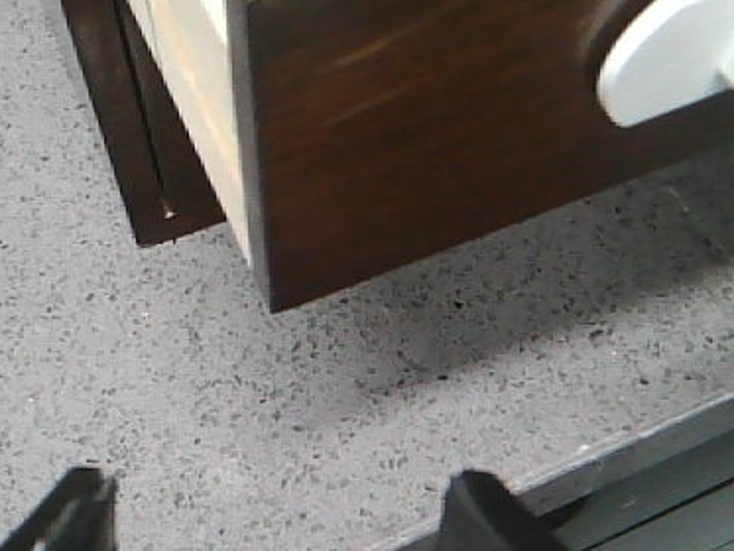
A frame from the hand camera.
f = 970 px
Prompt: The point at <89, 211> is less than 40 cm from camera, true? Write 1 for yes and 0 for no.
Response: 1

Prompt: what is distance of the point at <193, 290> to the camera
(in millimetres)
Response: Roughly 313 mm from the viewpoint.

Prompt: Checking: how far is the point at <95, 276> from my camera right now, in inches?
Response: Maybe 12 in.

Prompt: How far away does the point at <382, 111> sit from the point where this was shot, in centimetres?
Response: 13 cm.

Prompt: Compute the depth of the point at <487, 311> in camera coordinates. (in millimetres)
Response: About 310 mm.

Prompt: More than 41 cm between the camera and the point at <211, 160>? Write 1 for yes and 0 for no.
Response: 0

